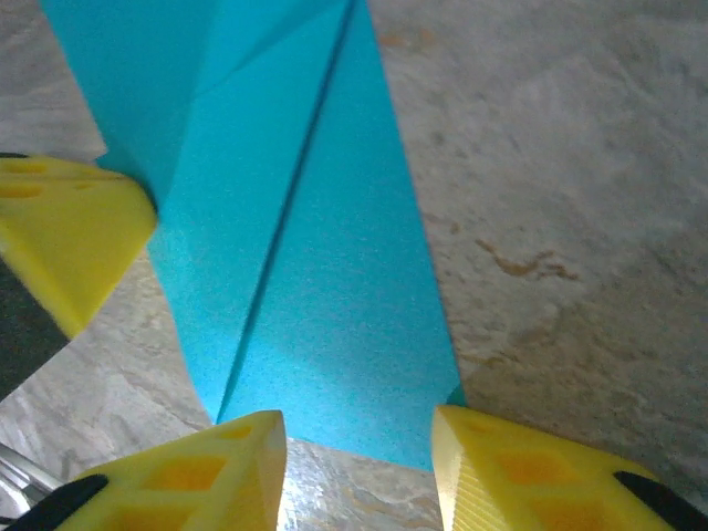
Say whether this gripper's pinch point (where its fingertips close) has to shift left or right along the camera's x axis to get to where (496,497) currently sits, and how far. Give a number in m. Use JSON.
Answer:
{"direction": "right", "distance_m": 0.018}

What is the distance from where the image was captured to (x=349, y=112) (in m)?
0.08

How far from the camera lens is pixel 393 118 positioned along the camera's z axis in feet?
0.24

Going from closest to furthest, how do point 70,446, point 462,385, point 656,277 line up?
point 656,277 → point 462,385 → point 70,446

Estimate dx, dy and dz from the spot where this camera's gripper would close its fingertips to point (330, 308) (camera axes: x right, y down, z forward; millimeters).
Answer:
(-7, -26, 6)

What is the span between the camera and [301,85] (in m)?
0.08

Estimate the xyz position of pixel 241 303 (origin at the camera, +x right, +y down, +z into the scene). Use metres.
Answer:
(-0.031, 0.010, 0.118)

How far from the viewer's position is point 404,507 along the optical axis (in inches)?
4.37

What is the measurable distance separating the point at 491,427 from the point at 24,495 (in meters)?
0.59

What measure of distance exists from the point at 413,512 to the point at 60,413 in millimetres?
264

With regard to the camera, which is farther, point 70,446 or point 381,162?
point 70,446

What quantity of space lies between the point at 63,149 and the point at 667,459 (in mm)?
182

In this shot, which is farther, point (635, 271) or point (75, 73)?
point (75, 73)

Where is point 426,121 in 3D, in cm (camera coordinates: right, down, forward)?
(1.2, -2.4, 7.1)

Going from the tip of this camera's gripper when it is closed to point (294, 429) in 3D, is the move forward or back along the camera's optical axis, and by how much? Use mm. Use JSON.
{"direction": "forward", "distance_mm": 33}

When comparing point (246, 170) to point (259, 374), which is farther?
point (259, 374)

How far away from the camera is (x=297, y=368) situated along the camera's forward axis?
0.377ft

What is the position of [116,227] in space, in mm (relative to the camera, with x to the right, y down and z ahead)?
(-62, -10, 112)

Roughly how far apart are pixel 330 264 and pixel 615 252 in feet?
0.18

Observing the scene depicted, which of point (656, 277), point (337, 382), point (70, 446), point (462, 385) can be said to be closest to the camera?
point (656, 277)

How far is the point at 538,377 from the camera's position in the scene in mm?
77

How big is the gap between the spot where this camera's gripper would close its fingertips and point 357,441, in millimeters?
21

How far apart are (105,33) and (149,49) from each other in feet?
0.06

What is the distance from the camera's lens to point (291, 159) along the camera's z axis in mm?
90

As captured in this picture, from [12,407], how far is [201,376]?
32.4 cm

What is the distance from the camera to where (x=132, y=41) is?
4.15 inches

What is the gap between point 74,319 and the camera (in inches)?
4.07
